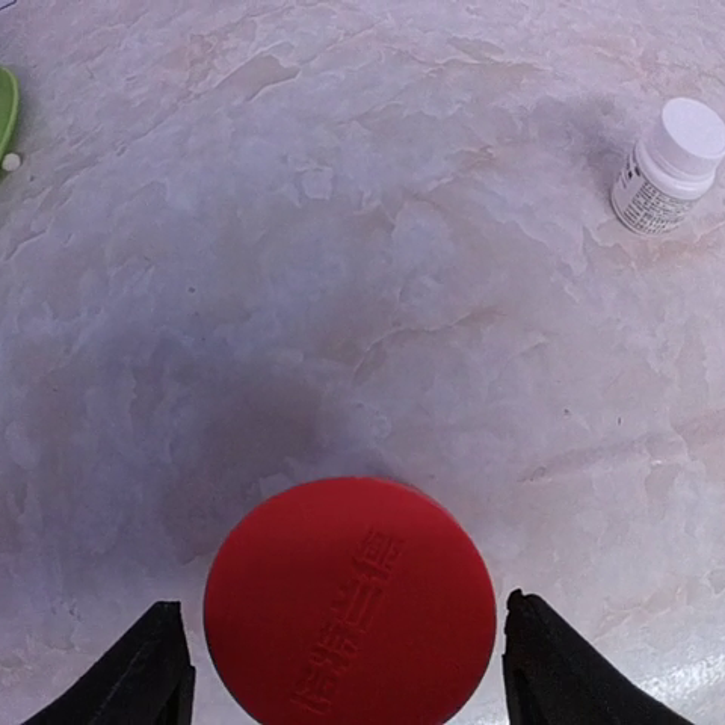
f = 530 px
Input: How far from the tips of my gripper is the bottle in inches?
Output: 7.1
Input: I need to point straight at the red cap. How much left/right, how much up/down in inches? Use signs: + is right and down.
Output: (0.0, -0.6)
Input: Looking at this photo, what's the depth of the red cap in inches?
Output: 3.2
